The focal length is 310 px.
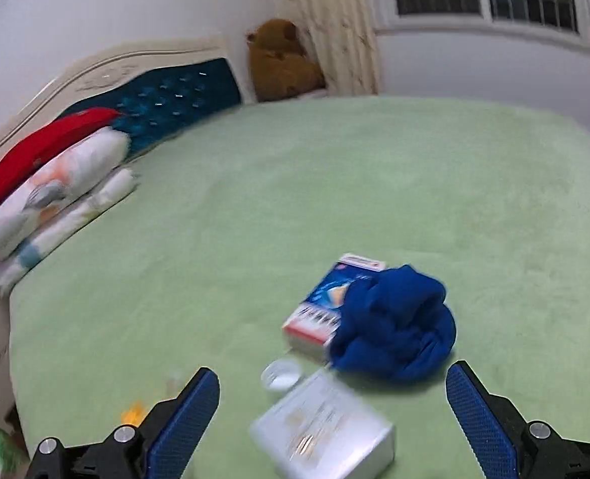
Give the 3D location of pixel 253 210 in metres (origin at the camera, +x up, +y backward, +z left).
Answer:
(0.048, -0.500, 0.068)

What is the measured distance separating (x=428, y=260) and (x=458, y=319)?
0.085 meters

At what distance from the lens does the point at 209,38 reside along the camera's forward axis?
5.262 feet

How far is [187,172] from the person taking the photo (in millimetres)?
841

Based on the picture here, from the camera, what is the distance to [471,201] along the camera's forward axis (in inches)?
14.63

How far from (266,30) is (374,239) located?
2.015 meters

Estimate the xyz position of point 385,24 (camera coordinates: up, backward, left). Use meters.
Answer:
(1.396, -1.555, -0.507)

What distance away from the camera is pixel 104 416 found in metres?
0.216

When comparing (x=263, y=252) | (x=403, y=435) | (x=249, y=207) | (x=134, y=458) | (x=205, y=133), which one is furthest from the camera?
(x=205, y=133)

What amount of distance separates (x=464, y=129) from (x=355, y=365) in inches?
28.03

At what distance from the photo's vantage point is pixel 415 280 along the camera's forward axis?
184mm

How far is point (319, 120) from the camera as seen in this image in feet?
3.248

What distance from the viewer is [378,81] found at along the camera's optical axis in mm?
1775

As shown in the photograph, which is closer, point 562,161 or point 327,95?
point 562,161

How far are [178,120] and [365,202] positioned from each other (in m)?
1.457

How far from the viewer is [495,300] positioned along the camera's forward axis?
225mm

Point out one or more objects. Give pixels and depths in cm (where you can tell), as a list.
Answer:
- pale grey box [325,446]: 11.8 cm
- small white cap [281,374]
- blue cloth [396,325]: 17.9 cm

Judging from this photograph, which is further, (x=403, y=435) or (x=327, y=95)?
(x=327, y=95)
